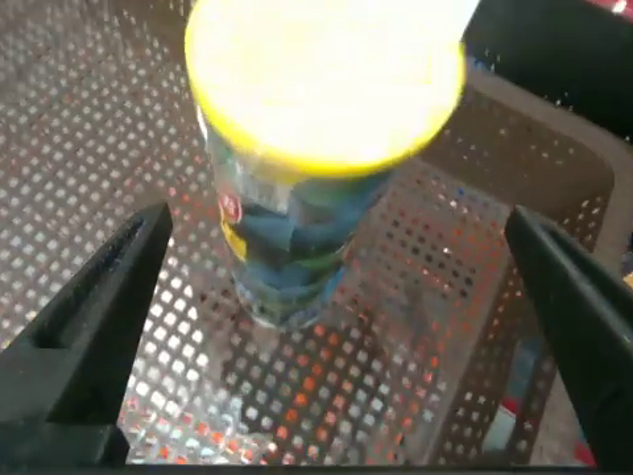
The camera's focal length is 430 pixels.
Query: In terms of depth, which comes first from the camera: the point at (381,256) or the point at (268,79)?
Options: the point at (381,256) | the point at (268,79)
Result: the point at (268,79)
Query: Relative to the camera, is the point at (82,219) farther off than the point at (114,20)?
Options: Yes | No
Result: No
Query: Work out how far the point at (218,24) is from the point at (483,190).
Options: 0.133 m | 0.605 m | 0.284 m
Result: 0.284 m
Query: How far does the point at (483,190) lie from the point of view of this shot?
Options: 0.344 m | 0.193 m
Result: 0.344 m
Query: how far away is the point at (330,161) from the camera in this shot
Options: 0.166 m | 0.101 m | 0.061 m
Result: 0.101 m
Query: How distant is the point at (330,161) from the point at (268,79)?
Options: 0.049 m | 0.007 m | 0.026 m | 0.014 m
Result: 0.026 m
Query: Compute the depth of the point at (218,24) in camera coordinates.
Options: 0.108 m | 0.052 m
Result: 0.108 m
